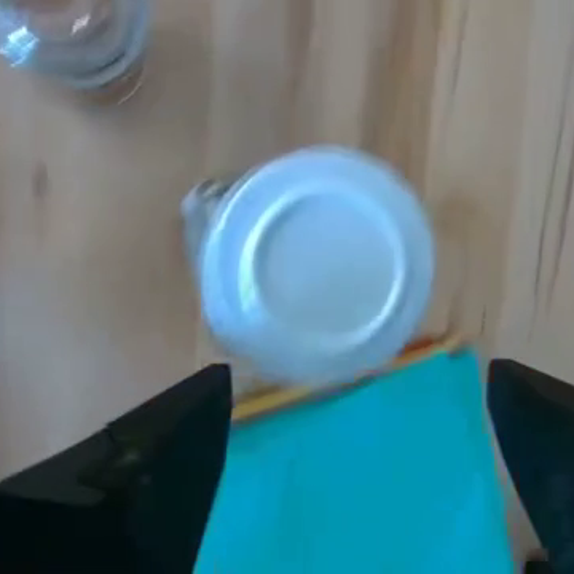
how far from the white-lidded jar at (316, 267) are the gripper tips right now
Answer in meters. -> 0.029 m
